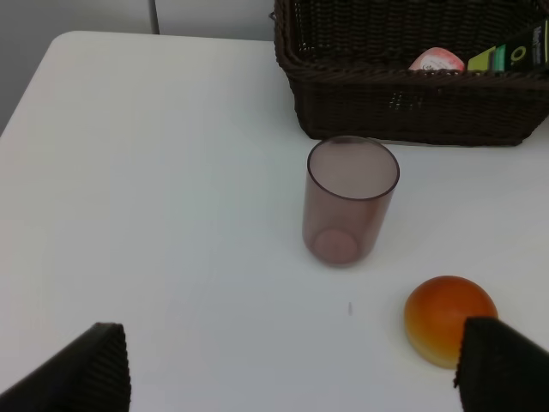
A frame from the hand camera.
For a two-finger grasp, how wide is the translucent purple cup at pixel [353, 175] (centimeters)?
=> 6.4 cm.
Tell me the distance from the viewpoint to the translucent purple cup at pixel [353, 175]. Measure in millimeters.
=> 438 mm.
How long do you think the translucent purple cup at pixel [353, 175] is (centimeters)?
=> 11.0 cm.
